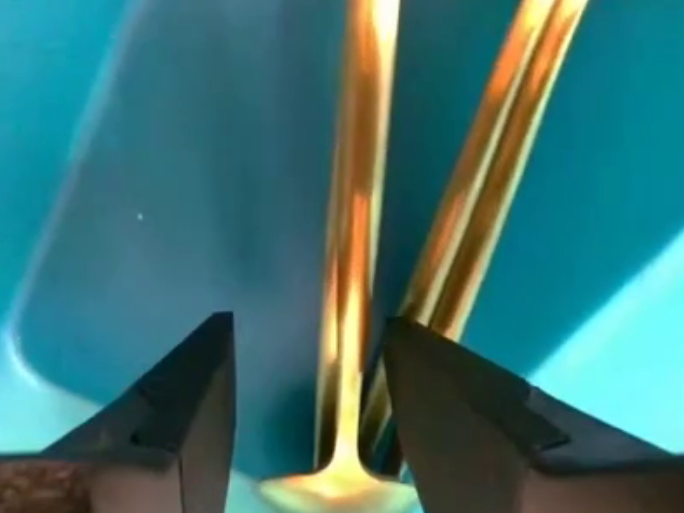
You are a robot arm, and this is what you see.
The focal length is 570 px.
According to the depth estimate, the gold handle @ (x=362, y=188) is 0.099 metres from the camera.
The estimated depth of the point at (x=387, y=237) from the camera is 0.108 metres.
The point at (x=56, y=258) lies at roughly 0.112 metres from the camera.
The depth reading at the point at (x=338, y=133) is 0.097 metres.
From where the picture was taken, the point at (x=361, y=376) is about 0.110 metres away.
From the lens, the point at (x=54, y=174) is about 0.102 metres away.
